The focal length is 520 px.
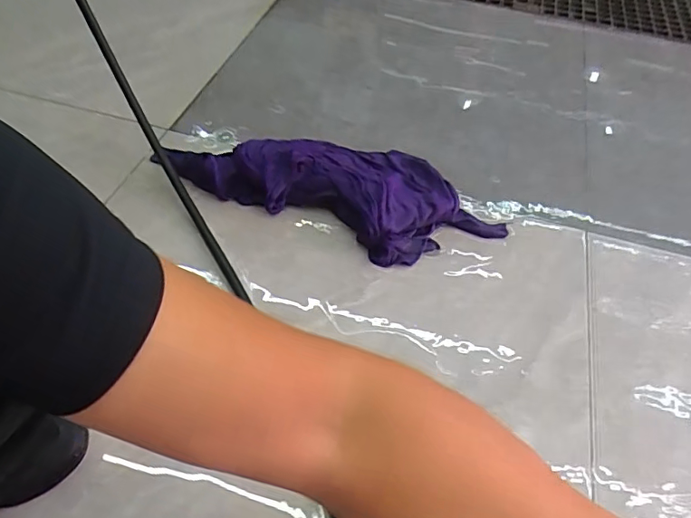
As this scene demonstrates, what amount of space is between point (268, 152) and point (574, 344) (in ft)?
1.925

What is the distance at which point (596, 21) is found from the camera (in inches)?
61.77

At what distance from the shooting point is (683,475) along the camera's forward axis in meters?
0.630

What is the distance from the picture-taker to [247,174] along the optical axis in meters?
0.882

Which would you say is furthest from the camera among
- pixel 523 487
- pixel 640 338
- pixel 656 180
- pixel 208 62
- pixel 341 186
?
pixel 208 62

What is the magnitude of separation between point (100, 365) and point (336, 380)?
0.115 meters

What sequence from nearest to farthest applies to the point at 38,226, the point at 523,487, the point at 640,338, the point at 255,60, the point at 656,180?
the point at 38,226 < the point at 523,487 < the point at 640,338 < the point at 656,180 < the point at 255,60

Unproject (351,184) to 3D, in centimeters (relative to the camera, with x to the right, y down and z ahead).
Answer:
(1.1, -12.8, 88.1)

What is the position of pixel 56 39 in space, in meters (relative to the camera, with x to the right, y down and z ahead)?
(-0.641, -0.487, 1.146)

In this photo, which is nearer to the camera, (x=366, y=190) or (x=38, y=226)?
(x=38, y=226)

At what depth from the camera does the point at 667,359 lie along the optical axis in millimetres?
742

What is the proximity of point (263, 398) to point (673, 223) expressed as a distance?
1.111 m

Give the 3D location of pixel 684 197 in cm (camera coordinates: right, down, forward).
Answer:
(69.6, -12.6, 106.0)

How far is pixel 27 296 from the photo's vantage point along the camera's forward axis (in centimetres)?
20.0

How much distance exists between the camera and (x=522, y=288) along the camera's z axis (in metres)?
0.829

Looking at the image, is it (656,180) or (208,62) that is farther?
(208,62)

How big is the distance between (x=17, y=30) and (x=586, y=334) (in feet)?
4.312

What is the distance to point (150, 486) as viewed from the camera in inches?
23.49

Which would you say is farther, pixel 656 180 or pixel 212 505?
pixel 656 180

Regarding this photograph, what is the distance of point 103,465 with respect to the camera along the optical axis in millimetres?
604

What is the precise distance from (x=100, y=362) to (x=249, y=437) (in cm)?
7.3

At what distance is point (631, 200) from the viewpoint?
108.8 centimetres

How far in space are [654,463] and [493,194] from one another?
617mm
